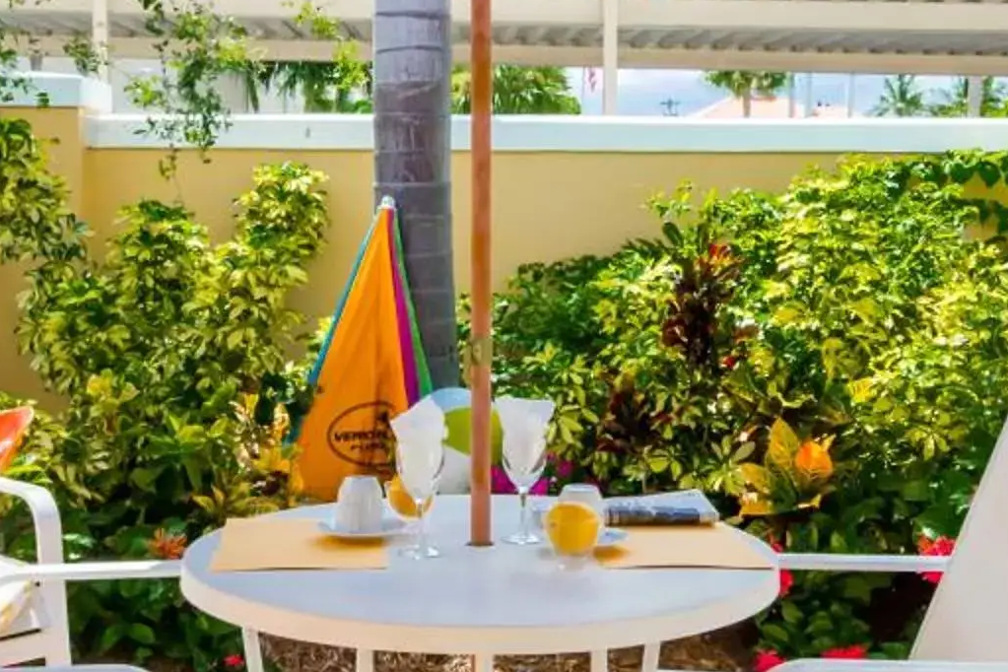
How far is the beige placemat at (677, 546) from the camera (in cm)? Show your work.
Edges: (605, 546), (775, 551)
Physical size ≈ 28.1 cm
Size in the image = √((775 - 605)² + (551 - 546)²) = 170 px
Focal length ≈ 1590 px
Depth = focal length · physical size / size in the image = 1590 · 28.1 / 170 = 262.8 cm
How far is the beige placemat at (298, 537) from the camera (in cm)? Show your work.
Edges: (215, 543), (387, 539)
Physical size ≈ 28.2 cm
Size in the image = √((387 - 215)² + (543 - 539)²) = 172 px
Depth = focal length · physical size / size in the image = 1590 · 28.2 / 172 = 260.7 cm
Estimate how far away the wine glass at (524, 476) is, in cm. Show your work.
Edges: (525, 398), (517, 542)
Physical size ≈ 24.9 cm
Size in the image = √((525 - 517)² + (542 - 398)²) = 144 px
Depth = focal length · physical size / size in the image = 1590 · 24.9 / 144 = 274.9 cm
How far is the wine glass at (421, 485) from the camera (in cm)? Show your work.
Edges: (415, 404), (433, 556)
Physical size ≈ 26.4 cm
Size in the image = √((433 - 415)² + (556 - 404)²) = 153 px
Depth = focal length · physical size / size in the image = 1590 · 26.4 / 153 = 274.4 cm
